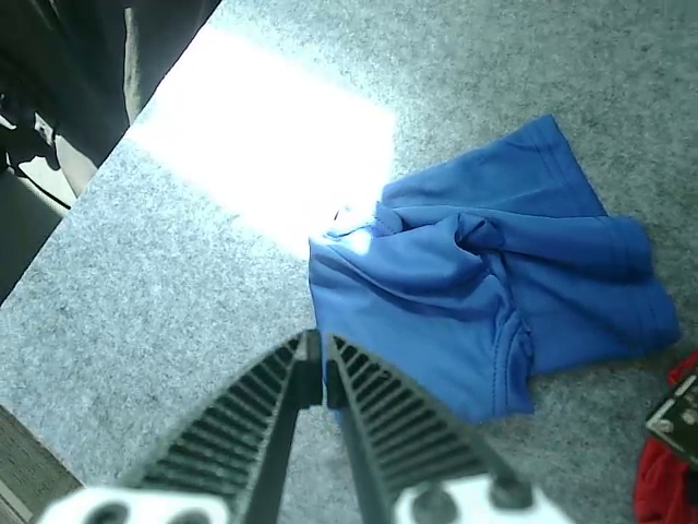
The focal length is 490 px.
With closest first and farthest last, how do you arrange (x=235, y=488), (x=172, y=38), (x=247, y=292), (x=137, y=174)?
(x=235, y=488)
(x=247, y=292)
(x=137, y=174)
(x=172, y=38)

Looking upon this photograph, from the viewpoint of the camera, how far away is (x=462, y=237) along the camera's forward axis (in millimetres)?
305

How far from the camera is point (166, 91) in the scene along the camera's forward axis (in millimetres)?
419

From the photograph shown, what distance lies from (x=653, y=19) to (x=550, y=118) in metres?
0.109

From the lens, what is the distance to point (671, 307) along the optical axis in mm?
275

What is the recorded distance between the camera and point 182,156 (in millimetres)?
400

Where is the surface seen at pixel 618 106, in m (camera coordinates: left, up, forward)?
(-0.184, 0.105, 0.334)

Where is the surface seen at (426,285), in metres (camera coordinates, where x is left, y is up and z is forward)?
(-0.048, -0.014, 0.296)

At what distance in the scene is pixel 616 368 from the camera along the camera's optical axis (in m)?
0.297

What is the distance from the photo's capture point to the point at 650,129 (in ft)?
1.069

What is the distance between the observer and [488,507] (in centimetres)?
7.2

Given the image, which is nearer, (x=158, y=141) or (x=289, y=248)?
(x=289, y=248)

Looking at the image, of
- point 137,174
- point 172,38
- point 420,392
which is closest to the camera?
point 420,392

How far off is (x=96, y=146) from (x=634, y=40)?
2.152 ft

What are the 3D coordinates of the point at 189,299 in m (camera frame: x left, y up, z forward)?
(0.118, -0.028, 0.368)

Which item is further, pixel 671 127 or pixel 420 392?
pixel 671 127

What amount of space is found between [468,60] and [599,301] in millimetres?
197

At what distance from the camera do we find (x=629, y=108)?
1.089ft

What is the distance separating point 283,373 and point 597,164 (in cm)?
29.5

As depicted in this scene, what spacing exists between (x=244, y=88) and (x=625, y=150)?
0.286 meters

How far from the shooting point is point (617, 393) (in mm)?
294

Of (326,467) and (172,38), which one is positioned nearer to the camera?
(326,467)

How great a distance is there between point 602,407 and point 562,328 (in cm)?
5.1
